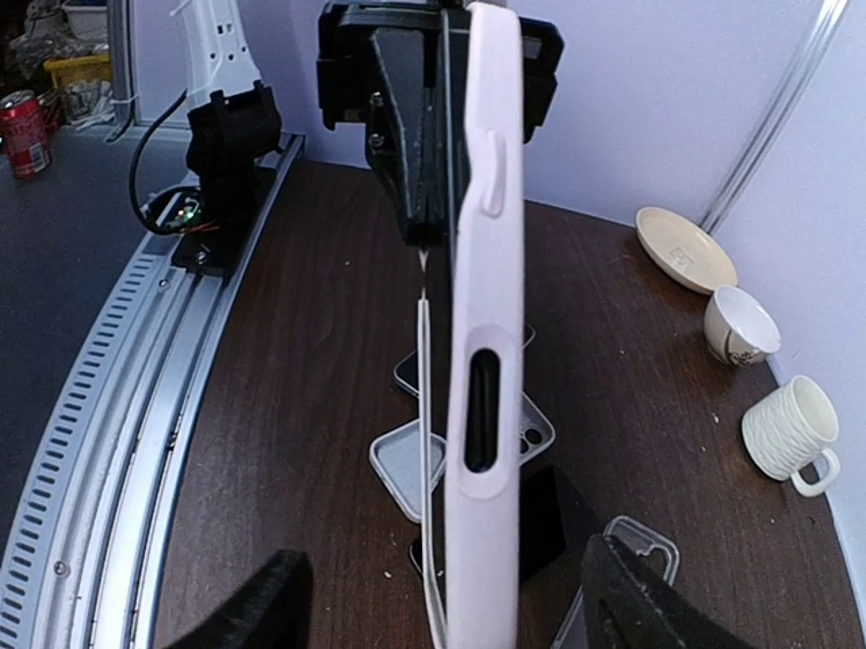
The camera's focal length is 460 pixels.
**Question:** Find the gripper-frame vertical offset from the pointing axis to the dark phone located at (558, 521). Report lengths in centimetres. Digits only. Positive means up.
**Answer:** -19.0

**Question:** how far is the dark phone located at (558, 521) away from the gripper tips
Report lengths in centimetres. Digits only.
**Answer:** 27.6

